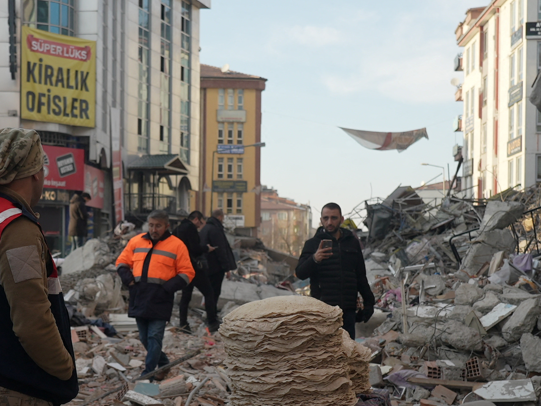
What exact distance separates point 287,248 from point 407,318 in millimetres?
42481

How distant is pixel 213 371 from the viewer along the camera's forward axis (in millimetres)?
10494

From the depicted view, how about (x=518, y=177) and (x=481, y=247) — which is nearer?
(x=481, y=247)

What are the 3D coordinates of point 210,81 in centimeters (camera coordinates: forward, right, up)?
(6848, -433, 861)

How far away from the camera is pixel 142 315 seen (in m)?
9.79

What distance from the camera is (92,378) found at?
1117 centimetres

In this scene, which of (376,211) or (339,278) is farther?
(376,211)

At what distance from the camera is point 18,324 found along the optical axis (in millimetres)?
3161

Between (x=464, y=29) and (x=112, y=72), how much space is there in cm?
2478

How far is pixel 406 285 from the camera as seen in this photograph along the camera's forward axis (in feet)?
47.6

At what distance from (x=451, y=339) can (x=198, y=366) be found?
304cm

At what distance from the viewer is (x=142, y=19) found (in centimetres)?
4854

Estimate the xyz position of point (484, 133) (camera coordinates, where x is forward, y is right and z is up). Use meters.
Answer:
(53.49, 11.37, 3.66)

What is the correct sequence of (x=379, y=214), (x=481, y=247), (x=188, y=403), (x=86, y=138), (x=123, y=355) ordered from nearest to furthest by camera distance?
(x=188, y=403) → (x=123, y=355) → (x=481, y=247) → (x=379, y=214) → (x=86, y=138)

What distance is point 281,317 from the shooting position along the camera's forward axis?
5.05 metres

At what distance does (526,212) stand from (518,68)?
95.9 ft

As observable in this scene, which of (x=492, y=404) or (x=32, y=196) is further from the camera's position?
(x=492, y=404)

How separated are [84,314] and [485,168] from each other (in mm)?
39593

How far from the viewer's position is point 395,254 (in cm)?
2334

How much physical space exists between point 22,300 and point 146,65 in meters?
46.7

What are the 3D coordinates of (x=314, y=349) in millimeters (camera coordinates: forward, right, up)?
(5043, 228, -778)

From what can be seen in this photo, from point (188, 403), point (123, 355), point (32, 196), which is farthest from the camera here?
point (123, 355)

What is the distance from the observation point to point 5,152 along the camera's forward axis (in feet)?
11.1
